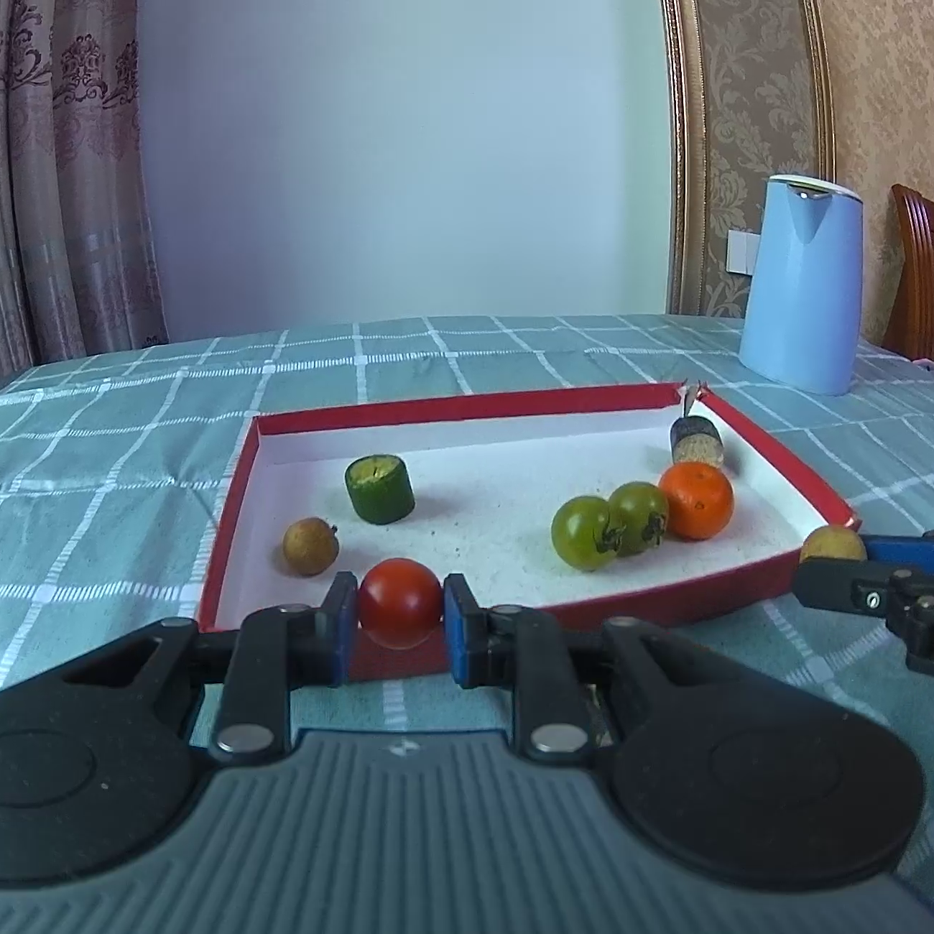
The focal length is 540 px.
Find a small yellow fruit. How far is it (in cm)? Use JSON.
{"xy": [308, 539], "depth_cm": 23.7}
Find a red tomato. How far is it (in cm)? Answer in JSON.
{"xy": [400, 595], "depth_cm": 14.1}
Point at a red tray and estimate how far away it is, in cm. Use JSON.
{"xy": [491, 465], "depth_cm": 33.1}
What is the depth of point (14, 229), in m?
0.760
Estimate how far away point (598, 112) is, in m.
0.907
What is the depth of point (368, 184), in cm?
106.8
